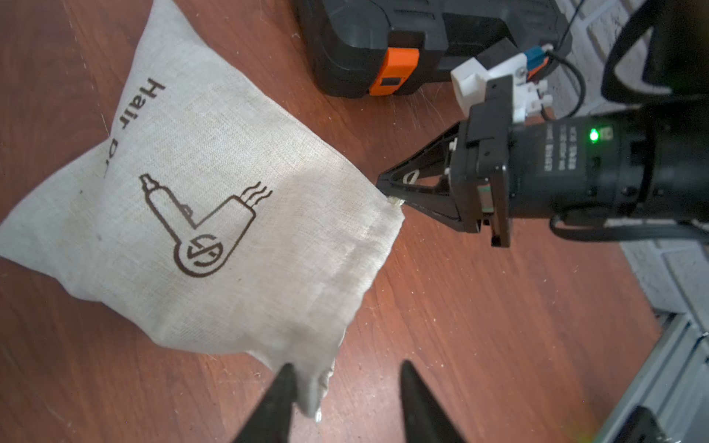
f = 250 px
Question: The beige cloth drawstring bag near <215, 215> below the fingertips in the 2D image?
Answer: No.

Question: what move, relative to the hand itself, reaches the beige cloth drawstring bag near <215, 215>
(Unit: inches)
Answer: Roughly 3.8 inches left, 0.6 inches up and 3.9 inches forward.

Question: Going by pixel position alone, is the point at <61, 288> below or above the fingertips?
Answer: In the picture, the point at <61, 288> is above the fingertips.

